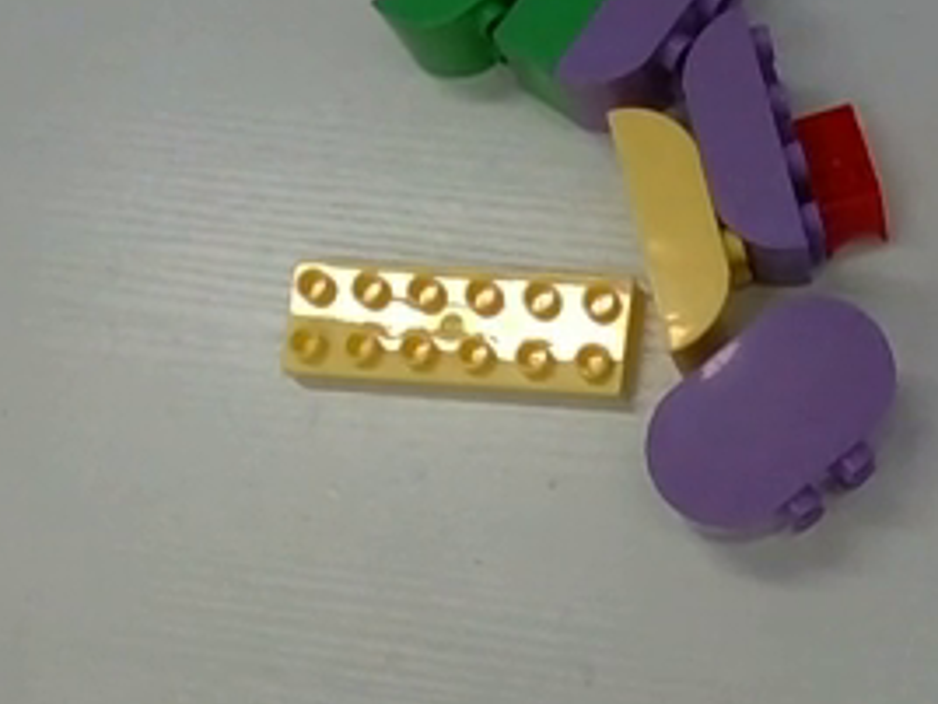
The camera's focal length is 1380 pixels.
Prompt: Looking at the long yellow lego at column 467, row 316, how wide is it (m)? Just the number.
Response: 0.030

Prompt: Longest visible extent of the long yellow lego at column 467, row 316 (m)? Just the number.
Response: 0.098

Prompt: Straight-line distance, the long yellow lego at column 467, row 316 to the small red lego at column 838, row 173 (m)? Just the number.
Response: 0.100

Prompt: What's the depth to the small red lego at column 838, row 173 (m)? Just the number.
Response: 0.336

